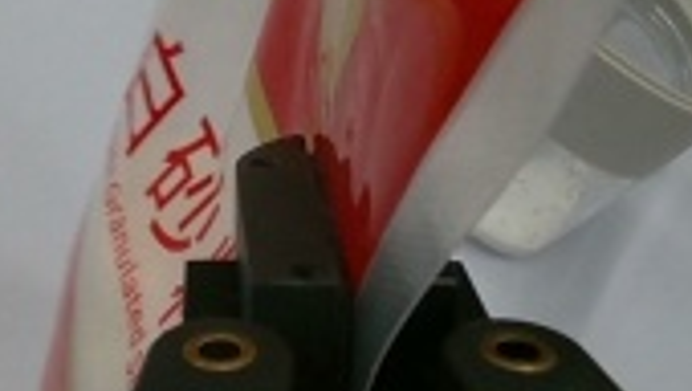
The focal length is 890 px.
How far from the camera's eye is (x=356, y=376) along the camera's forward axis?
8.7 cm

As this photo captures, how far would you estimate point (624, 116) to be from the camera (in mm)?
255

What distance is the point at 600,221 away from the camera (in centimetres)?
35.8

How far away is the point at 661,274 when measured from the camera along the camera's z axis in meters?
0.36

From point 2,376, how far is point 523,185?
172 millimetres

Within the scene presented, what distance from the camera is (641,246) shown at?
1.182ft

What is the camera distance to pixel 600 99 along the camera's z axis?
25.5 cm

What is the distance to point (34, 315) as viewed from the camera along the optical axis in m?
0.26

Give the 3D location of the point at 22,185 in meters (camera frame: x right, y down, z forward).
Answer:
(-0.105, -0.003, 0.274)

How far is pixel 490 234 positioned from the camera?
1.053ft

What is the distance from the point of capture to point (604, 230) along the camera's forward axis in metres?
0.36

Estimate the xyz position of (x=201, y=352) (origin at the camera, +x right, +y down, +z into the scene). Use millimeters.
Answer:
(-13, 14, 77)

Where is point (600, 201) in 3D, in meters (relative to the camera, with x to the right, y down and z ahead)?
(0.079, 0.002, 0.293)

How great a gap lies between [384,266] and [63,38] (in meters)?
0.25
